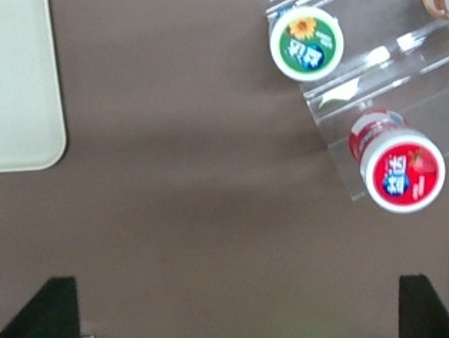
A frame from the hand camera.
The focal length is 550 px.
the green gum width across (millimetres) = 56
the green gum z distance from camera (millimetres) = 412
